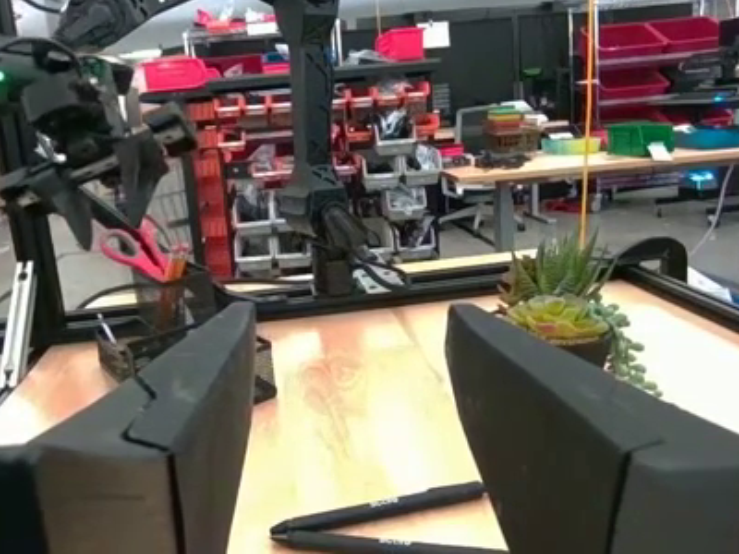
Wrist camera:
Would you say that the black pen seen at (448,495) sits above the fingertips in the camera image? no
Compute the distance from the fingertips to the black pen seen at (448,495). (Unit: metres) 0.325
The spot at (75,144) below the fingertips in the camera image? no
